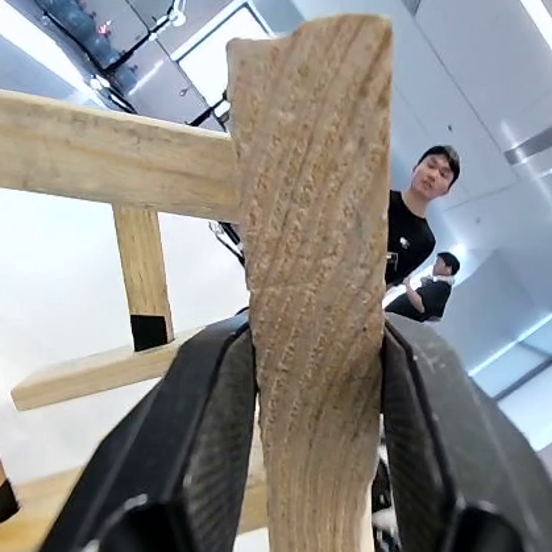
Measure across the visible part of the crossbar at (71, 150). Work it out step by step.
Real size ≈ 2.3 cm
Edges: (65, 196), (78, 105)
Size in the image = √((78 − 65)² + (196 − 105)²) = 92 px
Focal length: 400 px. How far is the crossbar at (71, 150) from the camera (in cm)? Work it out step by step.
Distance from the camera = focal length × real size / size in the image = 400 × 2.3 / 92 = 10.0 cm
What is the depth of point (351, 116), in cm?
7.6
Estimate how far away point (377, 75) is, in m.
0.07
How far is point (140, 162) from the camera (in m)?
0.10
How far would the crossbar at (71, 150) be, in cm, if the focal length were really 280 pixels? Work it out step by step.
Distance from the camera = focal length × real size / size in the image = 280 × 2.3 / 92 = 7.0 cm
